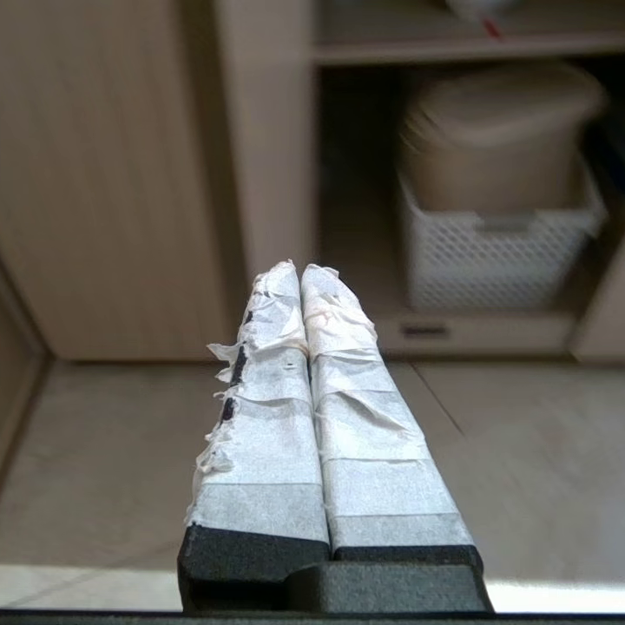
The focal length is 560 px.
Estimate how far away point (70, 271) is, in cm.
80.1
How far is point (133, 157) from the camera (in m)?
0.655
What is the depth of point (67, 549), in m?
0.787
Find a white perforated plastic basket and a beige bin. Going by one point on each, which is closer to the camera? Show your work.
White perforated plastic basket: pixel (488, 261), depth: about 84.5 cm
Beige bin: pixel (491, 128), depth: about 71.4 cm
Compare the depths: 71.4 < 84.5
Closer: beige bin
